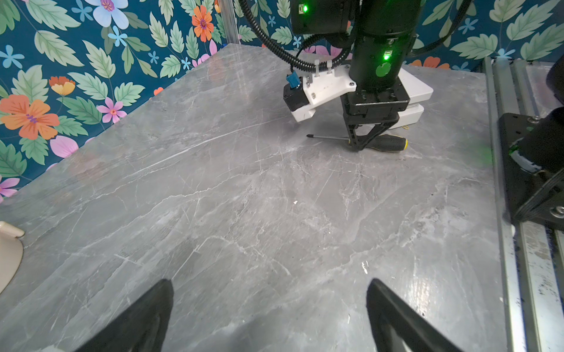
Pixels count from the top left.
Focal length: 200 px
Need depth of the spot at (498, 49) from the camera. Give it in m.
Somewhere near 0.445 metres.
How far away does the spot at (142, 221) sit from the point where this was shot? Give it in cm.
29.6 centimetres.
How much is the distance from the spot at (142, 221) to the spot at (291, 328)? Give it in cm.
Straight line: 25.0 centimetres.
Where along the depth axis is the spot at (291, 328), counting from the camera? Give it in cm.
Its depth is about 19.8 centimetres.
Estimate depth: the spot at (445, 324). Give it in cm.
It's 18.8 centimetres away.
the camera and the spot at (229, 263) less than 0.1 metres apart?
No
